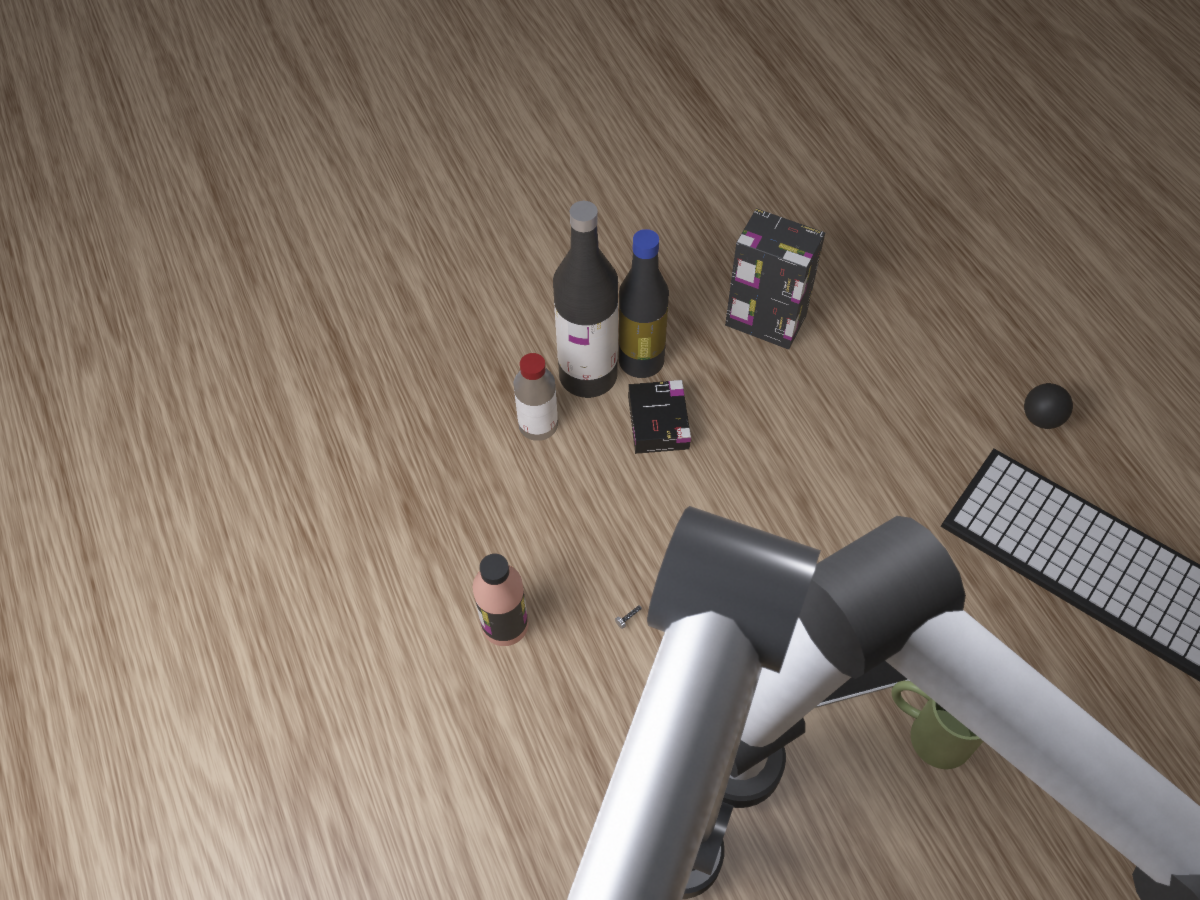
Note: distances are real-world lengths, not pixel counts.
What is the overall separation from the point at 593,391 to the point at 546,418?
90 millimetres

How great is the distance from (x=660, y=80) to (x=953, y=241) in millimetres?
519

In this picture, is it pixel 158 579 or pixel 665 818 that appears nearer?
pixel 665 818

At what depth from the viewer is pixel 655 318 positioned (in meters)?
1.403

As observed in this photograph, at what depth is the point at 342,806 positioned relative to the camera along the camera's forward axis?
1218 millimetres

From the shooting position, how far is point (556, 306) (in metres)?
1.365

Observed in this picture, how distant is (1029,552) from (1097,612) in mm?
97

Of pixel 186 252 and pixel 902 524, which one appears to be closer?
pixel 902 524

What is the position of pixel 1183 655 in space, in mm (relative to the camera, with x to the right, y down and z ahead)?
(644, 227, 1284)

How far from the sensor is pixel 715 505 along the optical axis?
4.605 ft

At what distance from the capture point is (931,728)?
1.181 m

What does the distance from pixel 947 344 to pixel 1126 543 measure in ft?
1.117

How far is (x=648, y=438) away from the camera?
4.650 ft

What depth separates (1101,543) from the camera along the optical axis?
135.7 cm

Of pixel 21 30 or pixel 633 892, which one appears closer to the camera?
pixel 633 892

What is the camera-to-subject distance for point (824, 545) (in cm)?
137.4

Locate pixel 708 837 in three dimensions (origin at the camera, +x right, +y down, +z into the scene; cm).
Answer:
(9.8, 35.0, 105.0)

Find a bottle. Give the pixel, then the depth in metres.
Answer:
(586, 310), 1.336 metres
